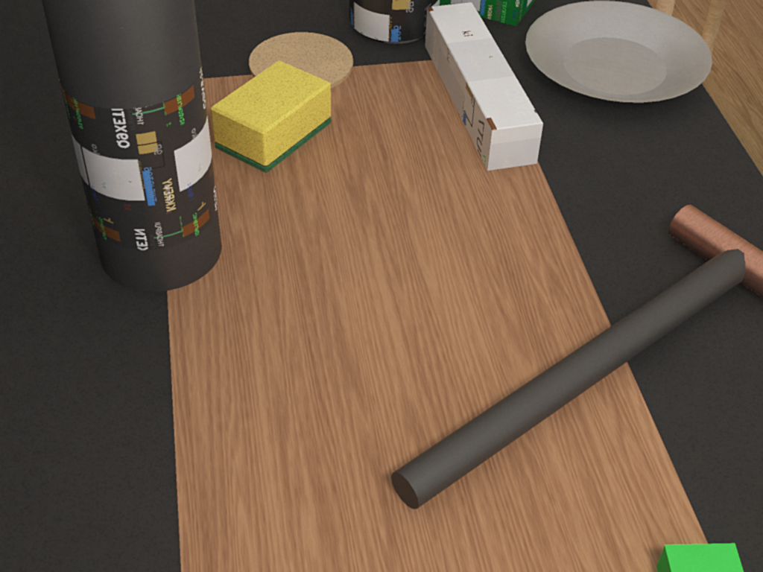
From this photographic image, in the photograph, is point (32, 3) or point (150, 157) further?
point (32, 3)

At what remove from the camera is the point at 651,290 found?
76.7 centimetres

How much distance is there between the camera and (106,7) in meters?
0.60

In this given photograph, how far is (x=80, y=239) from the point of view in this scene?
31.20 inches

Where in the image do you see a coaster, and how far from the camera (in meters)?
(305, 56), 0.962 meters

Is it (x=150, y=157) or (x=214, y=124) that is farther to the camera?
(x=214, y=124)

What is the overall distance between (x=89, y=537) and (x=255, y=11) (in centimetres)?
57.6

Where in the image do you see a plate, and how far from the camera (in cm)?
(618,51), 97.9 cm

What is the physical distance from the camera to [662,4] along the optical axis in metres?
1.74

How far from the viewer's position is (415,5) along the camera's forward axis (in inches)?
37.73

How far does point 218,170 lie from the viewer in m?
0.85

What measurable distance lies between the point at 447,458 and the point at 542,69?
424mm

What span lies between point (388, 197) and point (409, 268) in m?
0.08

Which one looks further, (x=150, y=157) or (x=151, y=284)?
(x=151, y=284)

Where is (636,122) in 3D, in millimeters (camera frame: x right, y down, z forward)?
(215, -138, 910)

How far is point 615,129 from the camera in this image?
902 mm

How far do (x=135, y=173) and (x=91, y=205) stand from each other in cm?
5.9

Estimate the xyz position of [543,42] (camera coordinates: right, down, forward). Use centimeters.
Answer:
(14.6, -21.9, 96.9)

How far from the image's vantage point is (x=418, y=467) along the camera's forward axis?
623 millimetres
